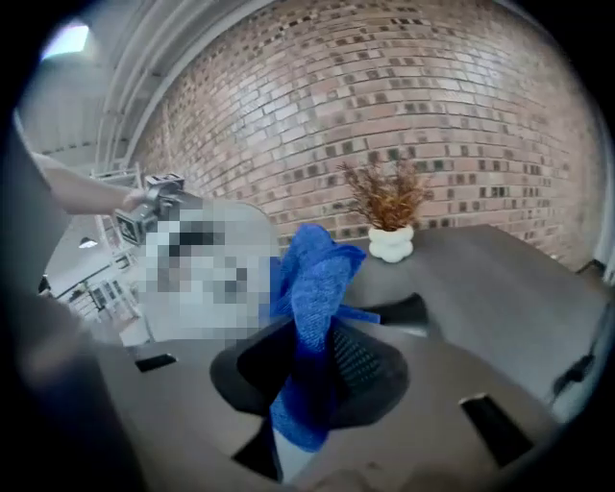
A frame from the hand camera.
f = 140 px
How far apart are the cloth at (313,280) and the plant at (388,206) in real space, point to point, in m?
~0.242 m

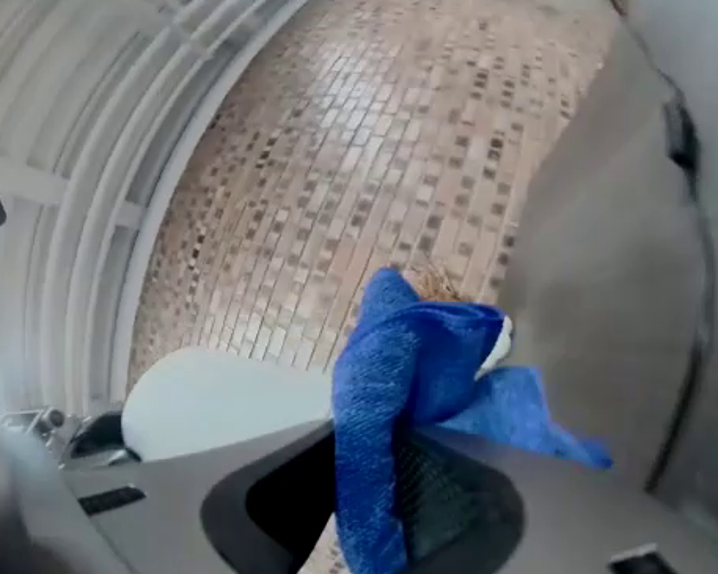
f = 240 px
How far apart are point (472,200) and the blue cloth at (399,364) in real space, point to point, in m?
~0.775 m

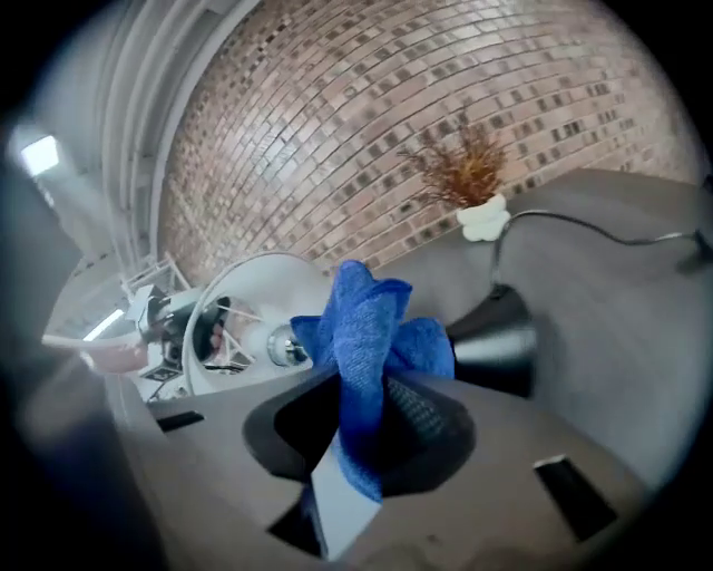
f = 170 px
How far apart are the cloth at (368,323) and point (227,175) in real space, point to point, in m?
~1.113 m

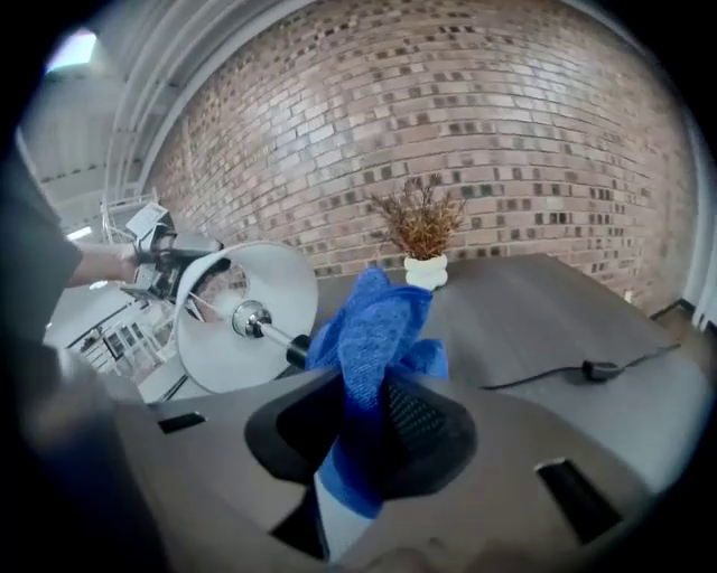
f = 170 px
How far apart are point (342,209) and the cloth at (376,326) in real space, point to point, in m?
~0.668 m

